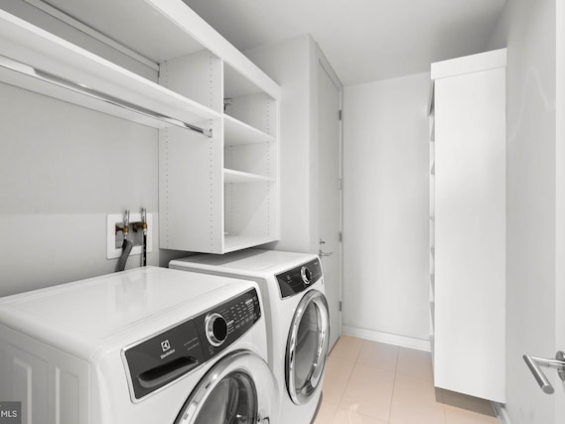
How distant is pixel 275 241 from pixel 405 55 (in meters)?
1.85

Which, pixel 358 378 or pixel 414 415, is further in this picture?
pixel 358 378

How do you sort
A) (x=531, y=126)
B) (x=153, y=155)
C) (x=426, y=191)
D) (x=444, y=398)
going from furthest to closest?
(x=426, y=191) → (x=444, y=398) → (x=153, y=155) → (x=531, y=126)

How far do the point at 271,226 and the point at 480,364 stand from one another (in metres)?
1.52

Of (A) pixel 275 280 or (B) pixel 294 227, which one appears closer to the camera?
(A) pixel 275 280

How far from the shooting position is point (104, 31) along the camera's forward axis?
133 centimetres

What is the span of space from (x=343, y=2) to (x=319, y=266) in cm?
161

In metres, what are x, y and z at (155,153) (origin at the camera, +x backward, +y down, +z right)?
(-1.65, -0.34, -0.75)

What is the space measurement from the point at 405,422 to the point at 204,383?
1.60m

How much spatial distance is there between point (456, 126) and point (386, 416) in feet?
6.03

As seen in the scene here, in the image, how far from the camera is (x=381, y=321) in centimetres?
288

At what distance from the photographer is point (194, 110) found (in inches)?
55.6

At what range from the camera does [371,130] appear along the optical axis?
292 cm

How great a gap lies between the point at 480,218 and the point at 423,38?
138cm

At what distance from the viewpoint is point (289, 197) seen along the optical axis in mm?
2082

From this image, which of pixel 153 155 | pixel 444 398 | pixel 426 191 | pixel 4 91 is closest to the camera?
pixel 4 91

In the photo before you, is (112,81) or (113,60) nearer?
(112,81)

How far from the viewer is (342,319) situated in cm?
300

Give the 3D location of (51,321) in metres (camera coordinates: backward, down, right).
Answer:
(-0.75, 0.29, -0.62)

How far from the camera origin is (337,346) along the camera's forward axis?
9.06 feet

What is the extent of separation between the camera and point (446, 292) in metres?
1.83

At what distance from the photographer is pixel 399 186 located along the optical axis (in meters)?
2.82

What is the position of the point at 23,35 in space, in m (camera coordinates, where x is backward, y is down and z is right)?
(-0.82, -0.52, -0.77)
